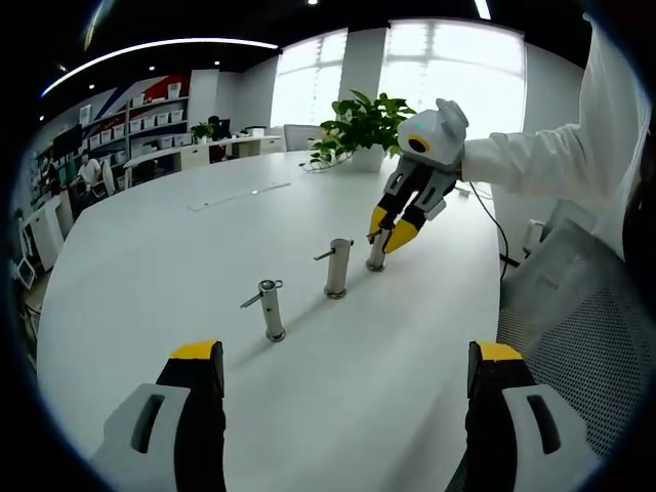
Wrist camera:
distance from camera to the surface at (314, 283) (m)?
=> 0.26
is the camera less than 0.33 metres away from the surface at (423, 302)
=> Yes.
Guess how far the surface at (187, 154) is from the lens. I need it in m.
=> 2.01
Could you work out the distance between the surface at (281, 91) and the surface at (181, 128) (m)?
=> 2.44
